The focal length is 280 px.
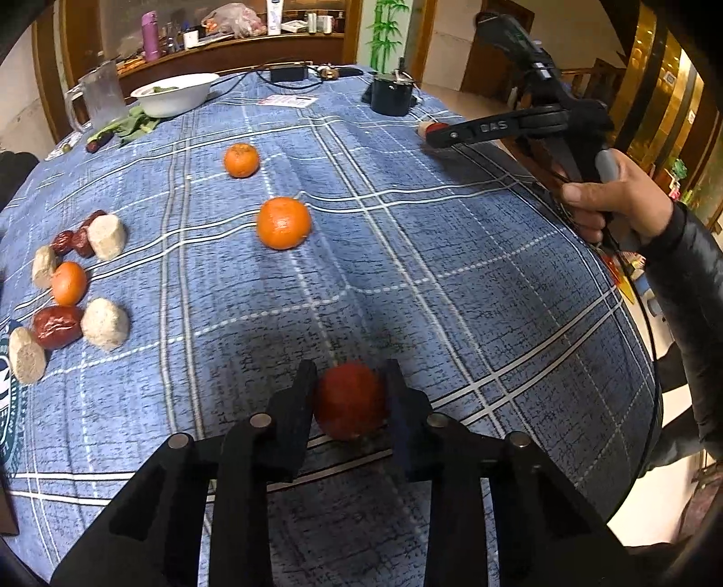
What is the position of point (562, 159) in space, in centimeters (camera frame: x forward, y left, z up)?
(14.0, -15.7, 10.0)

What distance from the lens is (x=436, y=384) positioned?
0.128 meters

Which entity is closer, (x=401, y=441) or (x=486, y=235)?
(x=401, y=441)

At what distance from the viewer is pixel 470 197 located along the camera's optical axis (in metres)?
0.220

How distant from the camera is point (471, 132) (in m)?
0.167

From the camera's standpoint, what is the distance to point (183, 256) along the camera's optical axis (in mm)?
160

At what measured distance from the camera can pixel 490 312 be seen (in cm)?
15.4

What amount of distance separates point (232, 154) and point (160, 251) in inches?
3.93

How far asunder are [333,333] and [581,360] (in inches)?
6.53

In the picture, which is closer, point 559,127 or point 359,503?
point 359,503

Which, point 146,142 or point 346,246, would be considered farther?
point 146,142

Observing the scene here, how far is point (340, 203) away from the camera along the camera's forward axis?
201mm

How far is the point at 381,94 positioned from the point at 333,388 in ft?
1.219

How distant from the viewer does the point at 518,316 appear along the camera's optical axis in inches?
6.03

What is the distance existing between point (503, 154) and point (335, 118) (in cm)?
21.0

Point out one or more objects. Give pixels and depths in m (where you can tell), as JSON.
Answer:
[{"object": "blue checked tablecloth", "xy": [451, 293], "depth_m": 0.160}, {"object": "red fruit", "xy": [350, 400], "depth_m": 0.096}, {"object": "small orange", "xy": [68, 282]}]

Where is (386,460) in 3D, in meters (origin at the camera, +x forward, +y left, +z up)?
(0.106, -0.016, -0.072)

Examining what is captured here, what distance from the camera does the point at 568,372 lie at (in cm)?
13.0
